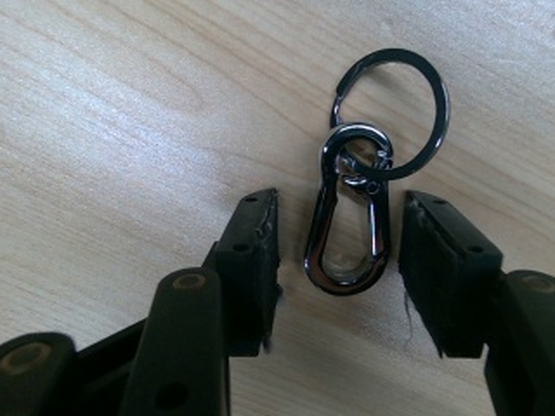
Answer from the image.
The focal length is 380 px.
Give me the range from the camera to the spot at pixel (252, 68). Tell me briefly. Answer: Around 96 mm.
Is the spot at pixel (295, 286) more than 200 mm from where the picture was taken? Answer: nope
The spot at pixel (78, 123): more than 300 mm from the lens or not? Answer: nope
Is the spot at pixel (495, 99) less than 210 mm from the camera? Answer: yep
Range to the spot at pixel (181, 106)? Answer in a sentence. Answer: The camera is 100 mm from the spot at pixel (181, 106).
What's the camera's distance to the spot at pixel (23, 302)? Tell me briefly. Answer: 123 mm.
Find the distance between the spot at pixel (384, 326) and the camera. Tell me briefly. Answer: Depth: 114 mm.
